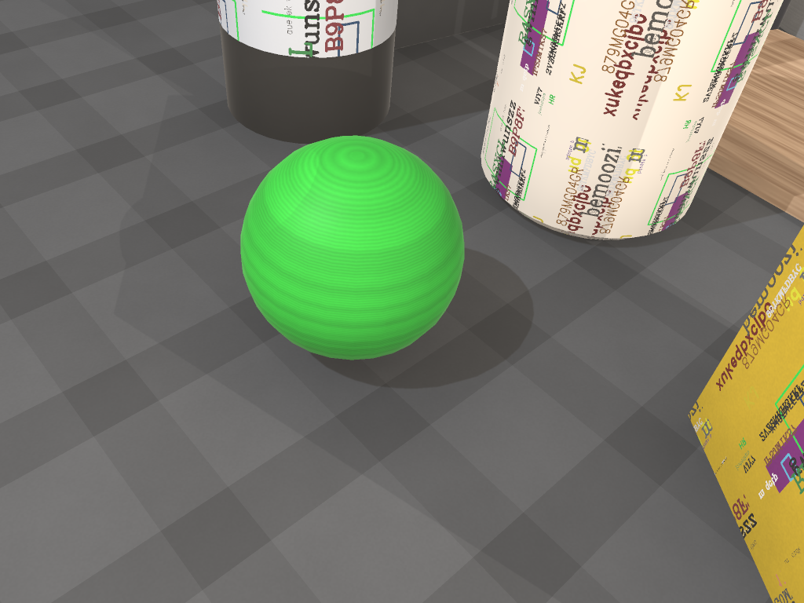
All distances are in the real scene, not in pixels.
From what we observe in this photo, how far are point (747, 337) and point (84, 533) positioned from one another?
18.1 cm

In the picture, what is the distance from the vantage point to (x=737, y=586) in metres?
0.19

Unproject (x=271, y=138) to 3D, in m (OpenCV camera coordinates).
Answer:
(-0.057, -0.071, 0.316)

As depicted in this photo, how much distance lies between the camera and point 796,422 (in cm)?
17.5

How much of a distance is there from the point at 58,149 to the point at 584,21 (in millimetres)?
212

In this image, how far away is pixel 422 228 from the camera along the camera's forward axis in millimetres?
192

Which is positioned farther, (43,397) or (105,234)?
(105,234)

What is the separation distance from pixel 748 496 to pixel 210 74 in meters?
0.29

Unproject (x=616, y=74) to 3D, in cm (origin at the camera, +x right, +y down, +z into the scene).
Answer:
(6.9, -7.3, 23.1)

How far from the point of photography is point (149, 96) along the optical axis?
332mm

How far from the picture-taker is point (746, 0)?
0.21 metres

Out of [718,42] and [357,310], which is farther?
[718,42]

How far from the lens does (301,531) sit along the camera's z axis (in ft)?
0.62

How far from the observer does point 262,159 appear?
304mm

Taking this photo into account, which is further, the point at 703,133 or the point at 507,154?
the point at 507,154

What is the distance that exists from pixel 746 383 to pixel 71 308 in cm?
20.7

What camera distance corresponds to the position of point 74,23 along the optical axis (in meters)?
0.38
